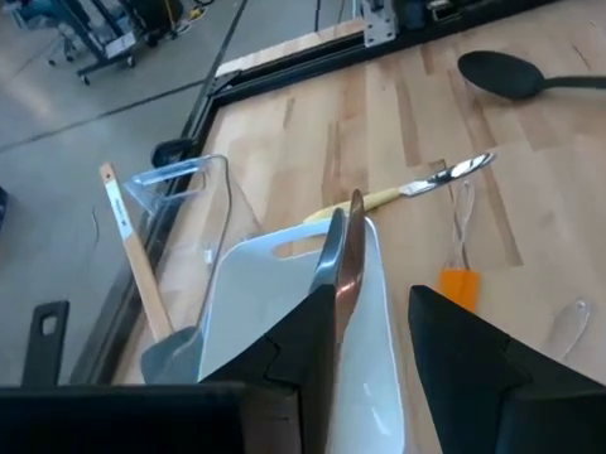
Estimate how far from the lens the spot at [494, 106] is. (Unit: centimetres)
The camera sees the spot at [494, 106] at a depth of 46.7 centimetres.
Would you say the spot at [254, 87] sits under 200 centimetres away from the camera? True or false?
True
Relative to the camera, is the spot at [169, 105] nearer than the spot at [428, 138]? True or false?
False
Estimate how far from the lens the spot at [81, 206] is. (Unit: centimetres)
From where the picture was taken, the spot at [81, 206] is about 258.5 centimetres away.
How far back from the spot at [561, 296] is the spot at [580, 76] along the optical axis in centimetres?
The camera's distance to the spot at [580, 76] is greater than its distance to the spot at [561, 296] by 11.7 centimetres.
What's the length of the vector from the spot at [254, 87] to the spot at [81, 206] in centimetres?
The segment joining the spot at [254, 87] and the spot at [81, 206] has a length of 224.9 centimetres.
